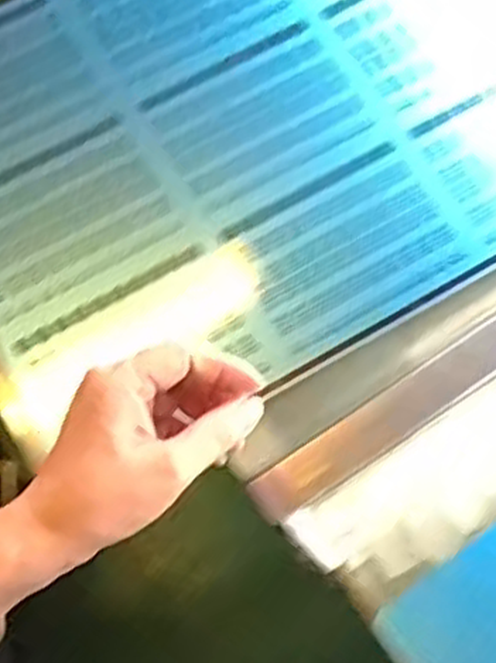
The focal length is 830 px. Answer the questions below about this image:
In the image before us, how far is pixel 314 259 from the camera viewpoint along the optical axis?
20.74 inches

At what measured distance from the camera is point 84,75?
59.6 cm

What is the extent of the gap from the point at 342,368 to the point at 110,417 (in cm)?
18.3

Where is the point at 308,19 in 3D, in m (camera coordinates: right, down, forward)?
(0.044, -0.215, 0.591)

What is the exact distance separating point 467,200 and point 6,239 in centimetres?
29.6

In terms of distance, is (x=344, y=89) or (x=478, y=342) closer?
(x=478, y=342)

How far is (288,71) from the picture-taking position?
57.6 centimetres

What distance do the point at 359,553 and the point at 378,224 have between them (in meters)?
0.206

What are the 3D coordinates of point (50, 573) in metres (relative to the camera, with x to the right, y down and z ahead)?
(-0.085, 0.105, 0.367)

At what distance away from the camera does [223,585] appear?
49.22 inches

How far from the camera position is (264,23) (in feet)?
1.938

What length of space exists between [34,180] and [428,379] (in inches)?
11.28

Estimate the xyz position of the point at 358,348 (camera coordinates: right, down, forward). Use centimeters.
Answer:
(6.8, 1.1, 51.0)

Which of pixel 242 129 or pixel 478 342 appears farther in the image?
pixel 242 129

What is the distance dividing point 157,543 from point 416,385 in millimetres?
816

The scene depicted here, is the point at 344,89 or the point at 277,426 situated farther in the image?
the point at 344,89

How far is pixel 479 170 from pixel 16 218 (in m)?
0.302

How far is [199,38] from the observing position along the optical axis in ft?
1.934

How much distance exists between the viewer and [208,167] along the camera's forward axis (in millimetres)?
554

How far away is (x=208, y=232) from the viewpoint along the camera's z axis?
1.769 feet

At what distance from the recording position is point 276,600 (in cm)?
126.4
